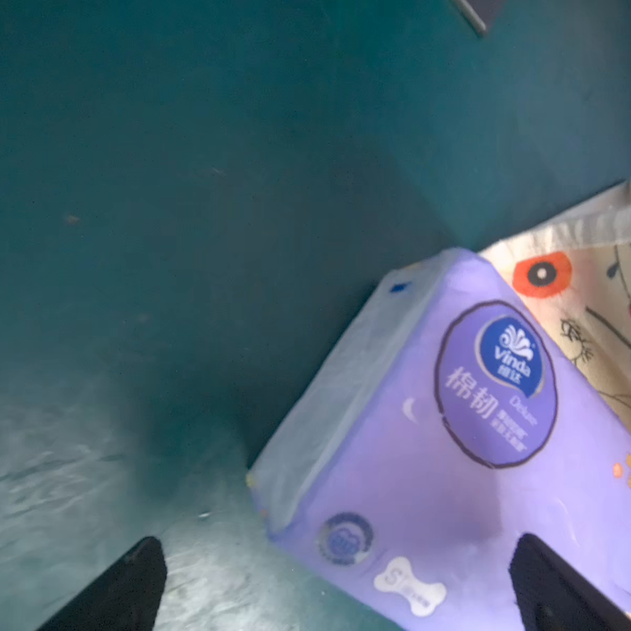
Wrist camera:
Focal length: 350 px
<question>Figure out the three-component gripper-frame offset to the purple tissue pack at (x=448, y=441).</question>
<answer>right by 2.9 centimetres, up by 1.8 centimetres, forward by 1.0 centimetres</answer>
